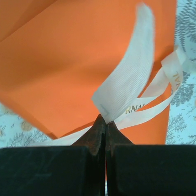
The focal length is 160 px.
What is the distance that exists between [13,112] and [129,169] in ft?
0.865

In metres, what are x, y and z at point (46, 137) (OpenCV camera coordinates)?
(-0.088, 0.069, 0.279)

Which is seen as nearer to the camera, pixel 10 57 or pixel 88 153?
pixel 88 153

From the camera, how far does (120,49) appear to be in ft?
0.861

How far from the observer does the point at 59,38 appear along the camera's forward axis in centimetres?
23.7

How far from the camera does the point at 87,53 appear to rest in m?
0.253

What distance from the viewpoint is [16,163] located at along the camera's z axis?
3.2 cm

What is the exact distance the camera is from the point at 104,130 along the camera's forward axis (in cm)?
10.3

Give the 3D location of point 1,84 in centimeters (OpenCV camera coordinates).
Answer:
(-14.1, -2.0, 23.7)

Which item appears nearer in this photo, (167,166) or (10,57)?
(167,166)

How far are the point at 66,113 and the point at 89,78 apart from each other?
70 millimetres

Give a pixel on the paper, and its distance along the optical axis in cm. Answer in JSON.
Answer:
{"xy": [56, 62], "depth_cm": 24.6}

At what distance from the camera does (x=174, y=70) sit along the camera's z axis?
0.904 ft

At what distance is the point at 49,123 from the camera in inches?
10.75

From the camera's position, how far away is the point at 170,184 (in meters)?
0.028

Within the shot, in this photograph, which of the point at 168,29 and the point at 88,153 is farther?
the point at 168,29

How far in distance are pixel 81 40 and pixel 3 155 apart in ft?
0.767
